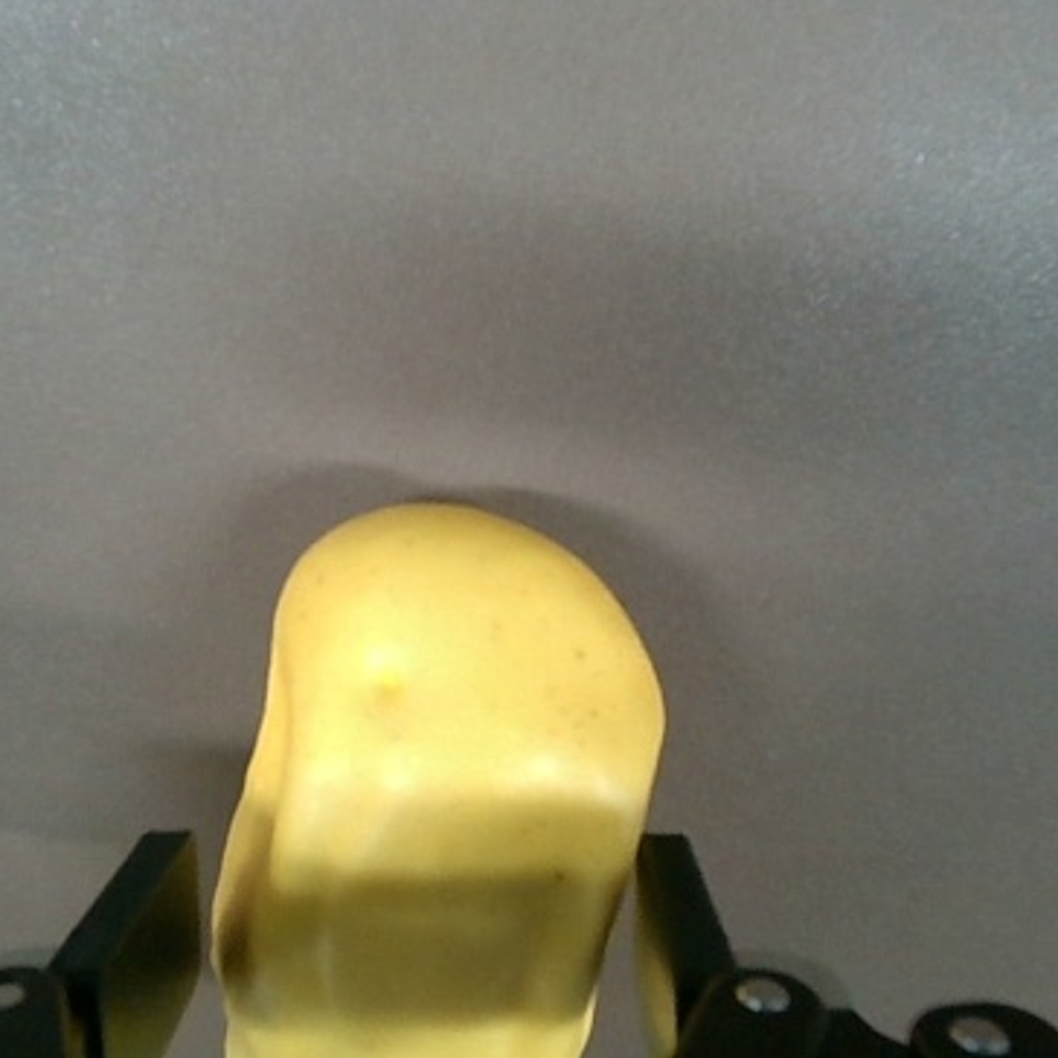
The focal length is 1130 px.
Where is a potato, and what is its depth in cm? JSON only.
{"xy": [434, 789], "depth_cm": 13.1}
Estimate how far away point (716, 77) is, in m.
0.146
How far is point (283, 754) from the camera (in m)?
0.141
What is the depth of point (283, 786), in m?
0.138
